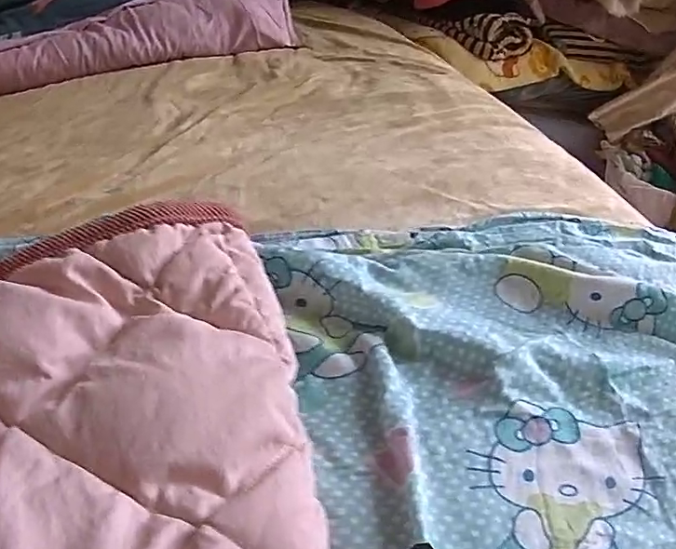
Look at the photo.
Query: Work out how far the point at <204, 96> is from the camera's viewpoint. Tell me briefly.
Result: From the lens, the point at <204, 96> is about 29.3 inches away.
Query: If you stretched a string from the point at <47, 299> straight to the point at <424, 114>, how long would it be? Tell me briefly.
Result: The point at <47, 299> and the point at <424, 114> are 22.6 inches apart.
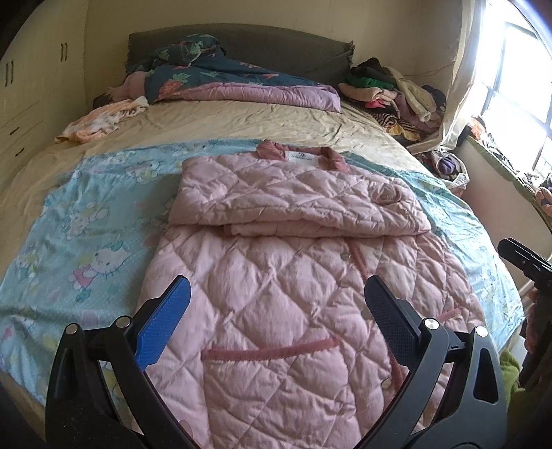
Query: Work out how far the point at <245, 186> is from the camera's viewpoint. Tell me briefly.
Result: From the lens, the point at <245, 186> is about 13.4 inches away.
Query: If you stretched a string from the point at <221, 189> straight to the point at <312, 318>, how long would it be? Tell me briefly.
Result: The point at <221, 189> and the point at <312, 318> are 9.1 inches apart.
